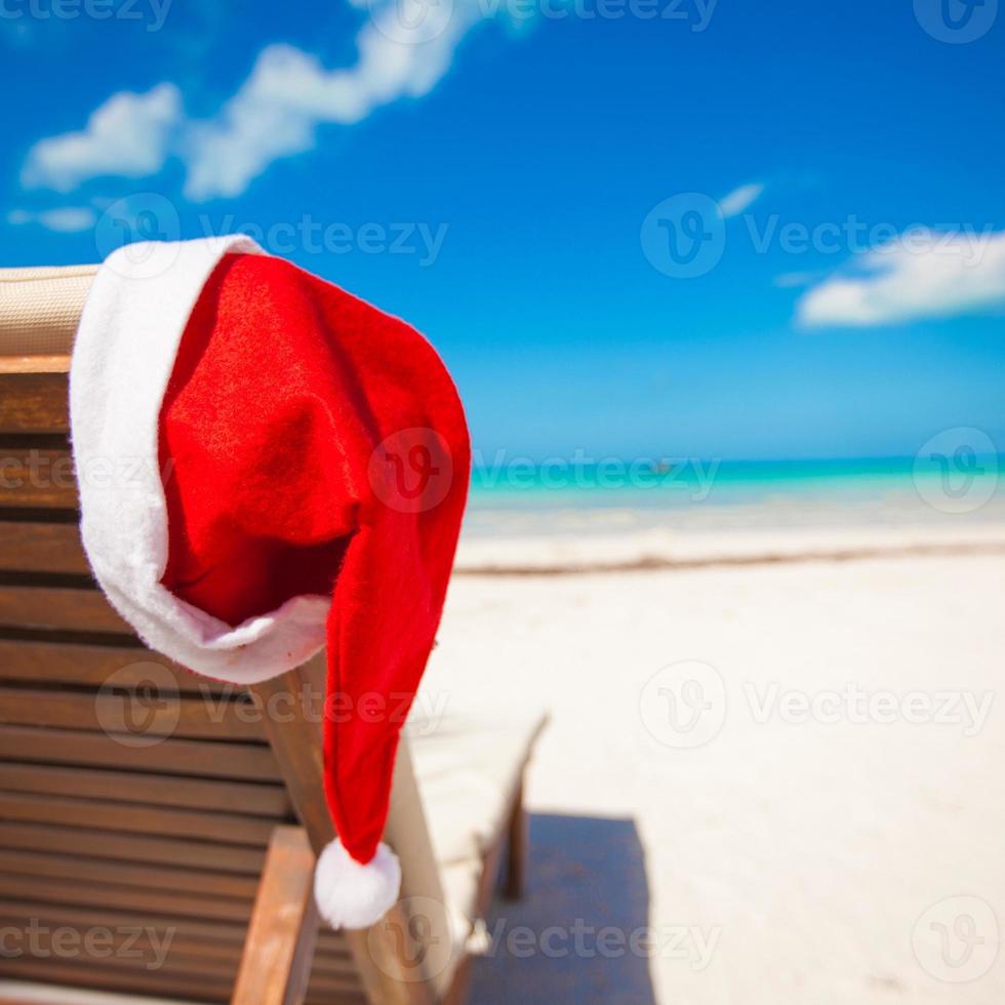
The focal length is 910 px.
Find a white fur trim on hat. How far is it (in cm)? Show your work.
Position in the image: (131, 464)
Edges: (113, 254), (205, 673)
Apparent size = √((205 − 113)² + (673 − 254)²) = 429 px
True size ≈ 22.9 cm
Distance = focal length × true size / apparent size = 910 × 22.9 / 429 = 48.6 cm
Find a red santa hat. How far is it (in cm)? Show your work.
Position in the image: (275, 498)
Edges: (183, 247), (393, 898)
Apparent size = √((393 − 183)² + (898 − 247)²) = 684 px
True size ≈ 37.1 cm
Distance = focal length × true size / apparent size = 910 × 37.1 / 684 = 49.4 cm
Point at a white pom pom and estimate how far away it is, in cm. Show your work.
Position in the image: (355, 886)
Edges: (314, 896), (400, 875)
Apparent size = √((400 − 314)² + (896 − 875)²) = 89 px
True size ≈ 5.9 cm
Distance = focal length × true size / apparent size = 910 × 5.9 / 89 = 60.3 cm
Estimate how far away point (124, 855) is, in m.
0.764
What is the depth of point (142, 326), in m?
0.482
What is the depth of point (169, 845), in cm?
75.1
